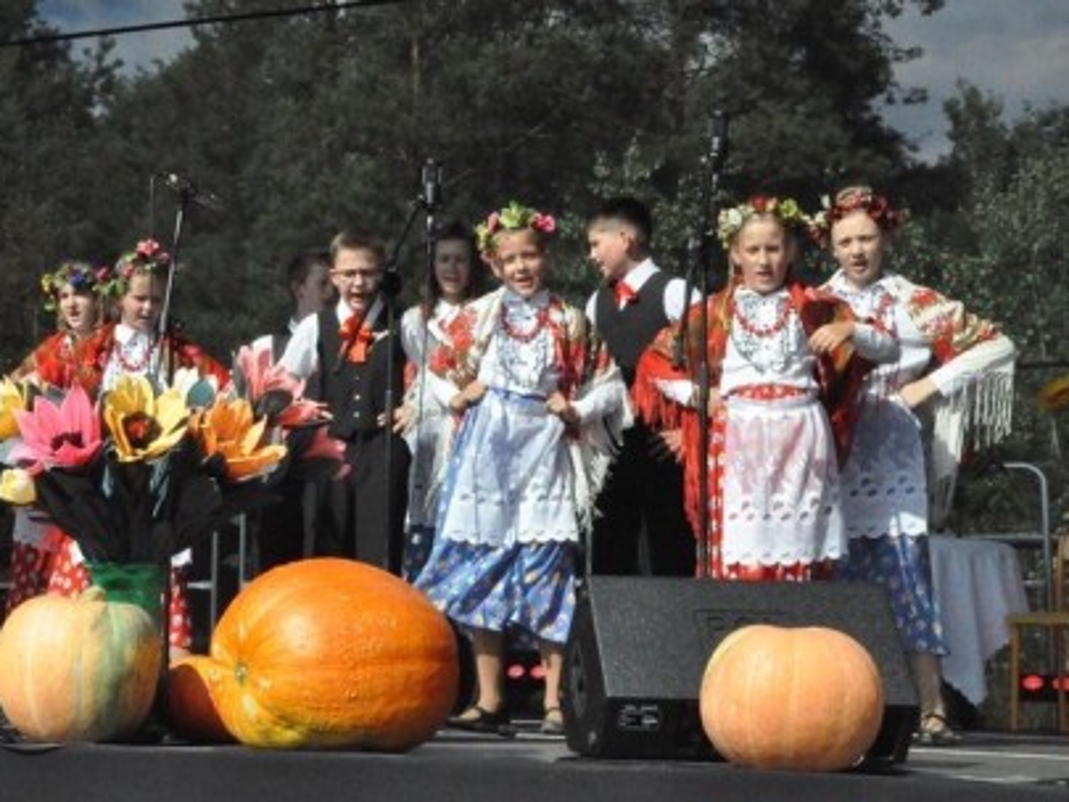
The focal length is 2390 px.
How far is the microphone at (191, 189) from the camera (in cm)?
586.1
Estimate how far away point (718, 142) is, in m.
5.316
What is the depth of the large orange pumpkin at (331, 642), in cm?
363.7
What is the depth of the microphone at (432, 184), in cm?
589.1
